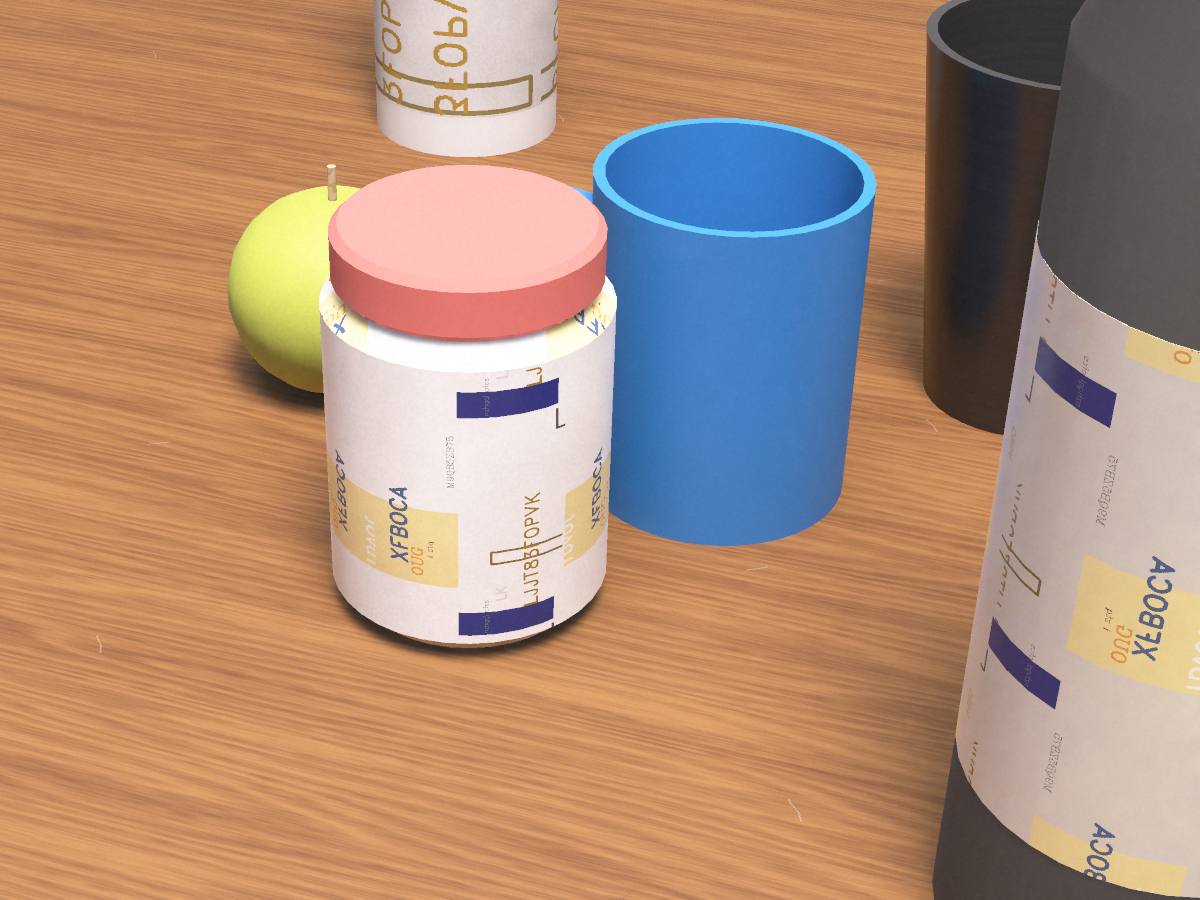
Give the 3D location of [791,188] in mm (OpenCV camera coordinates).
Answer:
(51, -70, 537)

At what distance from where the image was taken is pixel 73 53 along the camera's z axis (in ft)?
2.616

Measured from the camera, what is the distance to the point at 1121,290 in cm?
31.5

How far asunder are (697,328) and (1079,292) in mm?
175

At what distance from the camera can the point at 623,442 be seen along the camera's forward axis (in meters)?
0.519

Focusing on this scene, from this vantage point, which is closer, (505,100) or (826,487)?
(826,487)

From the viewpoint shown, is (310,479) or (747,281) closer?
(747,281)

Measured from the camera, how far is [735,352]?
492 mm

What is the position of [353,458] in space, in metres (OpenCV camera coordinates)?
(-0.057, 0.002, 0.461)

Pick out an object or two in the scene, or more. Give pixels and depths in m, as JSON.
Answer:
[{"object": "jar", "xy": [468, 402], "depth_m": 0.440}]

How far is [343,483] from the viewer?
0.469 meters

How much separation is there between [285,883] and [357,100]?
0.416 meters

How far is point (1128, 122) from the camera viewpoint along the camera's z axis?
30.4 cm

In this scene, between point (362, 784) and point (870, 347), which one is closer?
point (362, 784)

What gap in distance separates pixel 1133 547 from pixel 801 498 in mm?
195

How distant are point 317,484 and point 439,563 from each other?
0.293 feet

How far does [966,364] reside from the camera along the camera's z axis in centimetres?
56.7

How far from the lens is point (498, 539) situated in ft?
1.511
